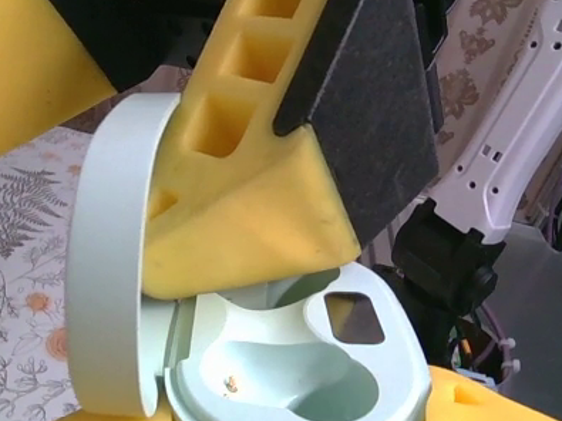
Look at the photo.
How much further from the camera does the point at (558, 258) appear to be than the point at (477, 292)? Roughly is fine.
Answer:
11 in
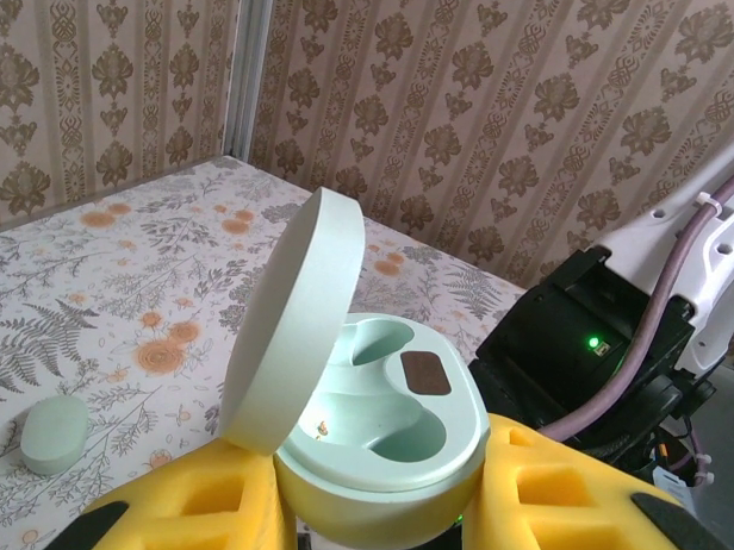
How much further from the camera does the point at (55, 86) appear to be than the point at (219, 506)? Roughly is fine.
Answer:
20 in
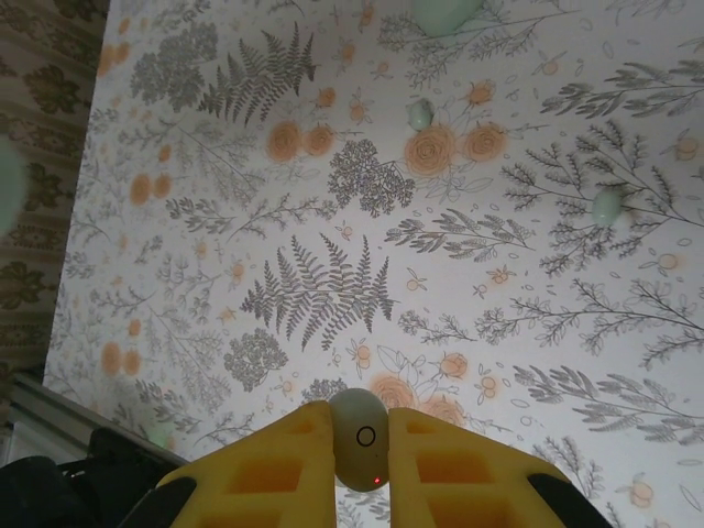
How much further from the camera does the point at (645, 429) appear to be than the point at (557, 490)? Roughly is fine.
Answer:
7 in
